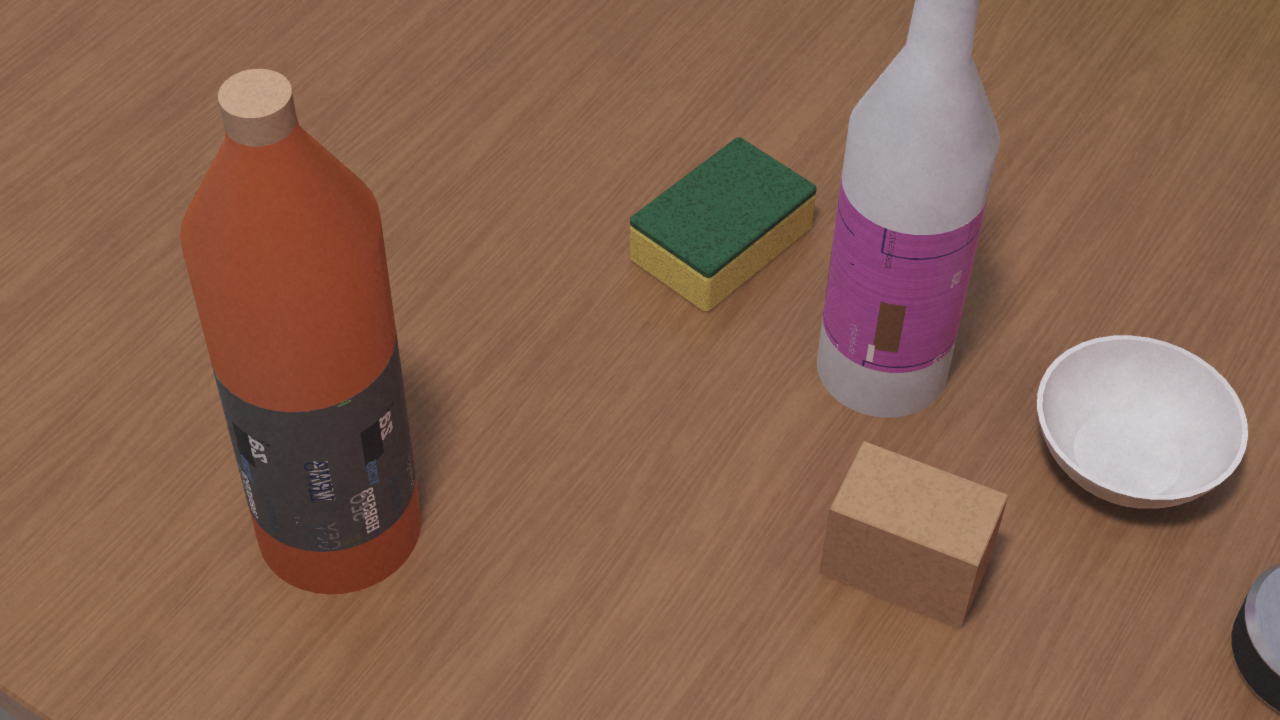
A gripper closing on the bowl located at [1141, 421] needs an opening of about 11.0 centimetres.
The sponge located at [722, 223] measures 7.2 centimetres across.
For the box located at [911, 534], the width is 8.3 centimetres.
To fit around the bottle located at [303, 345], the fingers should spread 8.5 centimetres.
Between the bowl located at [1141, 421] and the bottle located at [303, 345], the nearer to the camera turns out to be the bottle.
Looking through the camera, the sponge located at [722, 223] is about 109.6 centimetres away.
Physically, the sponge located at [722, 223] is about 10.6 centimetres in length.
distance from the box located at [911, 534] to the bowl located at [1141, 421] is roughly 19.7 centimetres
